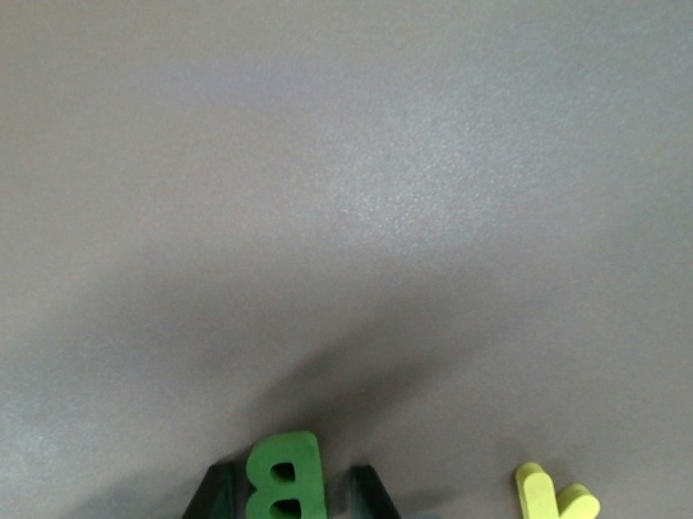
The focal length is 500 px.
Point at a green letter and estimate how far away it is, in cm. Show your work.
Pixel: (286, 510)
Opposite edges: (255, 490), (322, 483)
Size in pixels = √((322 - 255)² + (490 - 483)²) = 67 px
Physical size ≈ 2.0 cm
Depth = focal length · physical size / size in pixels = 500 · 2.0 / 67 = 14.9 cm
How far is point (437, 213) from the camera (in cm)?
14.5
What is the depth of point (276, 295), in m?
0.150
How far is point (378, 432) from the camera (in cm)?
15.1
